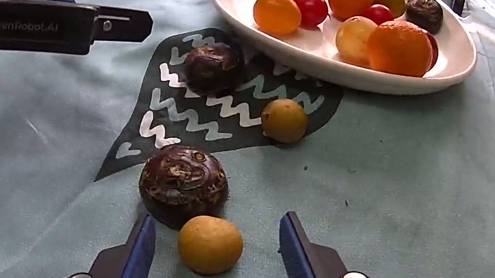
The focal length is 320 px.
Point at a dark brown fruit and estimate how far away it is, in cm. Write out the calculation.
Location: (184, 181)
Endpoints: (142, 199), (222, 168)
Span in pixels = sqrt((222 - 142)^2 + (199 - 168)^2) = 86 px
Physical span: about 4.1 cm
Depth = focal length * physical span / span in pixels = 320 * 4.1 / 86 = 15.3 cm
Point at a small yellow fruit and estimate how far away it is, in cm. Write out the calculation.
Location: (210, 245)
Endpoints: (177, 241), (241, 250)
Span in pixels = sqrt((241 - 177)^2 + (250 - 241)^2) = 65 px
Physical span: about 2.7 cm
Depth = focal length * physical span / span in pixels = 320 * 2.7 / 65 = 13.3 cm
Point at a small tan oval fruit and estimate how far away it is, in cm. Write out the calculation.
Location: (284, 121)
Endpoints: (261, 121), (307, 121)
Span in pixels = 307 - 261 = 46 px
Physical span: about 2.6 cm
Depth = focal length * physical span / span in pixels = 320 * 2.6 / 46 = 18.1 cm
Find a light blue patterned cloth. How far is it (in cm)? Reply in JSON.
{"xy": [486, 189], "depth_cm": 14.5}
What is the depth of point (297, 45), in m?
0.244
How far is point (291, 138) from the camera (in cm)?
17.7
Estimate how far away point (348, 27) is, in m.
0.213
